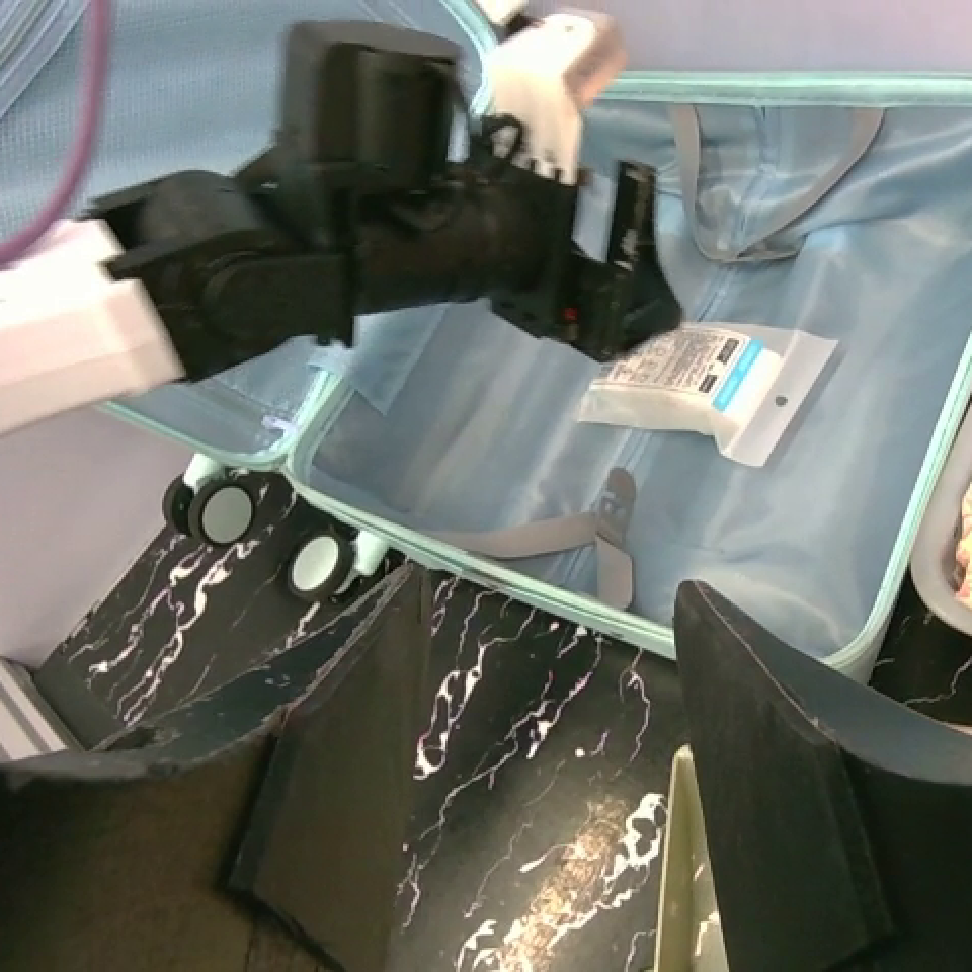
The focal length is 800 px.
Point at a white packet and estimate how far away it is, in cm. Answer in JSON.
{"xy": [732, 383], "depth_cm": 52.6}
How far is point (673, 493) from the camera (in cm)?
56.0
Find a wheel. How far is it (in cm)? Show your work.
Position in the image: (322, 561)
Edge pixels: (304, 600), (336, 535)
Size in pixels = sqrt((336 - 304)**2 + (600 - 535)**2) = 72 px
Actual size ~ 5.4 cm
Depth = focal length * actual size / size in pixels = 800 * 5.4 / 72 = 60.0 cm
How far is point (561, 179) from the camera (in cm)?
38.7
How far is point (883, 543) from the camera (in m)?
0.480
